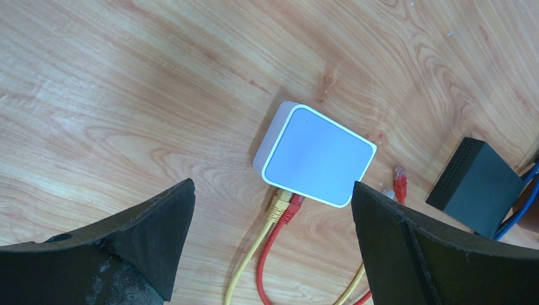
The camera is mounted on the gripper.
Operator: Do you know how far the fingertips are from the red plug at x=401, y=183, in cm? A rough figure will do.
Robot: 22 centimetres
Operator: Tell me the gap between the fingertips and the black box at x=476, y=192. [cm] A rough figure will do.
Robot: 34 centimetres
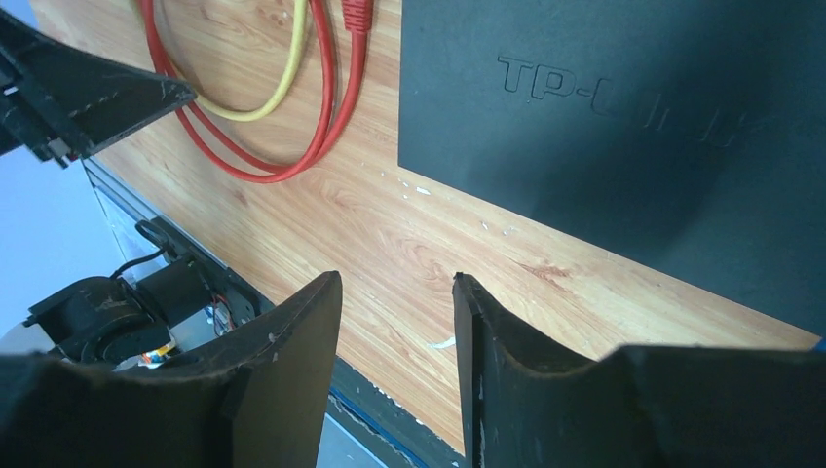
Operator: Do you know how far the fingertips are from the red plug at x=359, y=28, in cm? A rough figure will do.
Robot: 12 centimetres
